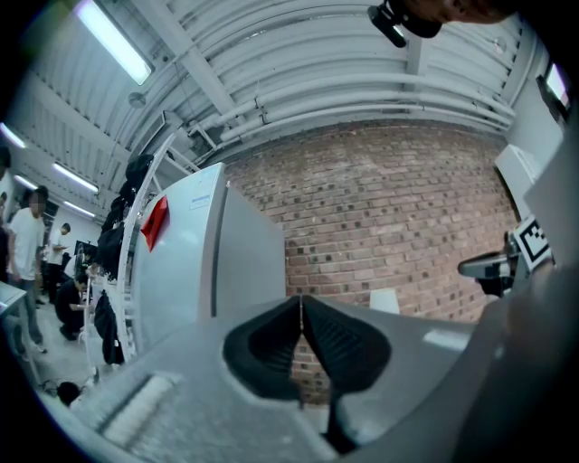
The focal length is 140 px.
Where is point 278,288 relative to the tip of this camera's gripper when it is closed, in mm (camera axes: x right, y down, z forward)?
(-83, 231, 505)

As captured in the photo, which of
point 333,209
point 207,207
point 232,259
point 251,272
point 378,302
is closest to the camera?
point 207,207

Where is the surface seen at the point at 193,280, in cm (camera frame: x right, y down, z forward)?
(-21.0, 11.0, 23.7)

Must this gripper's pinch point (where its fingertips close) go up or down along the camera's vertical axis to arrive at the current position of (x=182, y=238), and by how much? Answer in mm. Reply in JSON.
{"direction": "up", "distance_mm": 29}

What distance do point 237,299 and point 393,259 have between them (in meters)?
0.772

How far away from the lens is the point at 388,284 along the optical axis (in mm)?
618

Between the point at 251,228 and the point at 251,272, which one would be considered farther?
the point at 251,228

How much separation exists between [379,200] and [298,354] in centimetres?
104.8

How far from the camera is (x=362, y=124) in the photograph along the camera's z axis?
101.2 cm

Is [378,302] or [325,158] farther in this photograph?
[325,158]

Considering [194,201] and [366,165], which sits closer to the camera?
[194,201]

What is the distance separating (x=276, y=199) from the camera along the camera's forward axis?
3.256 ft

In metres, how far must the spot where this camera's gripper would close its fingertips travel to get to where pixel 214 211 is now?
0.291

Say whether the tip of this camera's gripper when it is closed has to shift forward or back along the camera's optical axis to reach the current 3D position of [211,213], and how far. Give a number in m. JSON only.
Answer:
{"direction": "forward", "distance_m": 0.178}

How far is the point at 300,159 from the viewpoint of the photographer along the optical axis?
1053mm

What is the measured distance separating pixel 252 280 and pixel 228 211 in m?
0.238

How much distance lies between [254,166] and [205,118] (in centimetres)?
81.7

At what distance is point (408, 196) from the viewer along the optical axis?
0.717 metres

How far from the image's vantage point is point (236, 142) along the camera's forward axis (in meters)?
1.391

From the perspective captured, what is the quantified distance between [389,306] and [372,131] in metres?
1.313

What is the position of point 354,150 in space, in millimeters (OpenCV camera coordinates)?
(472, -611, 939)

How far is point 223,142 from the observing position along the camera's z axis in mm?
1187

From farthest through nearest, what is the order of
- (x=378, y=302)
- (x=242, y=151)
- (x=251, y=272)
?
(x=242, y=151) > (x=378, y=302) > (x=251, y=272)

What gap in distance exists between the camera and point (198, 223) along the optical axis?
278 mm

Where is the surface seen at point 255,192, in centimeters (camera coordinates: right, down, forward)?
(-31.5, -29.7, 108.0)

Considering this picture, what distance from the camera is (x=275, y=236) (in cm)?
67.2

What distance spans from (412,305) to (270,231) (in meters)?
0.852
